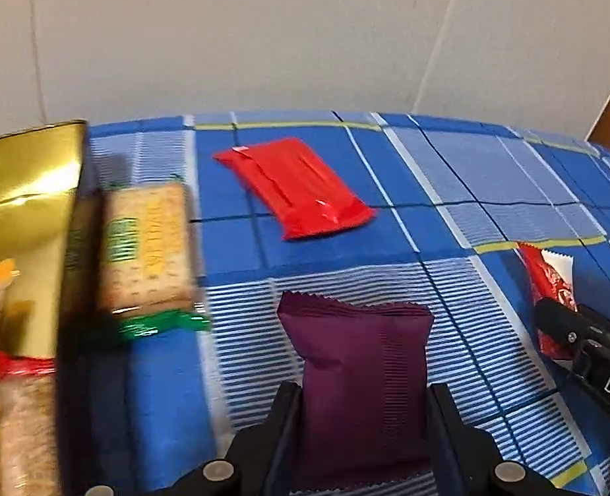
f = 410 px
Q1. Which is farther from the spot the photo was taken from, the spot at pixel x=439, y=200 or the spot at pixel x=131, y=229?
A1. the spot at pixel x=439, y=200

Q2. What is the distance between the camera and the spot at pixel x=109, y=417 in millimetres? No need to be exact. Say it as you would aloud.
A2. one hundred fifty-two millimetres

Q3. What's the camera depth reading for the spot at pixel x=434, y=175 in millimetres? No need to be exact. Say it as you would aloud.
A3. three hundred sixteen millimetres

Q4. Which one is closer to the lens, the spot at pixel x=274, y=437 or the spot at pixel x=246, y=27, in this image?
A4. the spot at pixel x=274, y=437

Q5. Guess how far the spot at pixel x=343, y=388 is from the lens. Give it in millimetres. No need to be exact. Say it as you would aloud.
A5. one hundred eight millimetres

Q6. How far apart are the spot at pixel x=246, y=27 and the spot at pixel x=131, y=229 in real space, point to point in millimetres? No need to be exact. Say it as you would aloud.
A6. two hundred twenty-six millimetres

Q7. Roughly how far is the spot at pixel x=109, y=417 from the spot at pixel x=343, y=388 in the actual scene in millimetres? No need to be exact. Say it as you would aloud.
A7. one hundred thirteen millimetres

